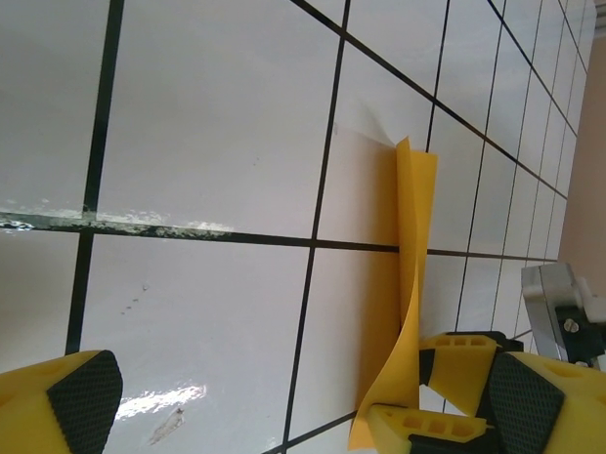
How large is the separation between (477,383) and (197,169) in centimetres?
21.0

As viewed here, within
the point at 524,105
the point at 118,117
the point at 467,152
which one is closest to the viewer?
the point at 118,117

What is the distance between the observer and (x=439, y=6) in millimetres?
245

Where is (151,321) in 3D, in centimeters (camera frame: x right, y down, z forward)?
(-5.1, 3.2, 12.9)

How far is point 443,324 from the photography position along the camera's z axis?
1.016ft

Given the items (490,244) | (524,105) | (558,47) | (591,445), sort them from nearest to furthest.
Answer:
(591,445), (490,244), (524,105), (558,47)

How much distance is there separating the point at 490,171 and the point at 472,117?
0.07 m

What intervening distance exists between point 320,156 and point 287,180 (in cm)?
2.3

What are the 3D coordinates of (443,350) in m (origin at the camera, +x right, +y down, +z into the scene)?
(0.090, 0.080, 0.248)

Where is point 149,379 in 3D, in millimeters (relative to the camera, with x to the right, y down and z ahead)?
(-53, 52, 131)

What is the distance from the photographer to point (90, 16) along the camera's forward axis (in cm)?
10.6

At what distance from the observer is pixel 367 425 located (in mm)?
228

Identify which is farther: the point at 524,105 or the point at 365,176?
the point at 524,105

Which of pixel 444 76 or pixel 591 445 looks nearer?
pixel 591 445

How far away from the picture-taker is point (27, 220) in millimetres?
101

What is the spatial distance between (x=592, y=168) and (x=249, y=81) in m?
0.71

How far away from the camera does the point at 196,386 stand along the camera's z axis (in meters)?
0.14

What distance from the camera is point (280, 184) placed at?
164 mm

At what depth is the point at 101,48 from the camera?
10.9 centimetres

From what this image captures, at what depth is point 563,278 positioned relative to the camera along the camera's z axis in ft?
0.60

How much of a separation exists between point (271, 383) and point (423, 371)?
131 millimetres

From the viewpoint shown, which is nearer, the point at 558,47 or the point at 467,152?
the point at 467,152
